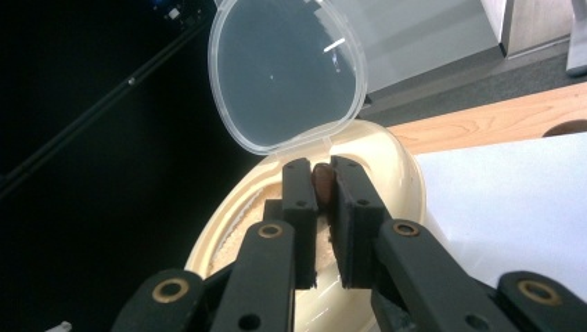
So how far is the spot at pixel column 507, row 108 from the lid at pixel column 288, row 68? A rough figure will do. 31 centimeters
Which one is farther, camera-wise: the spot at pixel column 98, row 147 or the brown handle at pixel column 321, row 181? the spot at pixel column 98, row 147
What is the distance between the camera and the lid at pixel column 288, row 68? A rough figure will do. 23 centimeters
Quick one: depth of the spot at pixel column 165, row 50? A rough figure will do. 122 centimeters
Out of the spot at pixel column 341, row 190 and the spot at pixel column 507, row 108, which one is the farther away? the spot at pixel column 507, row 108
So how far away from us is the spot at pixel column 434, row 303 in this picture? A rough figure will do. 5 centimeters
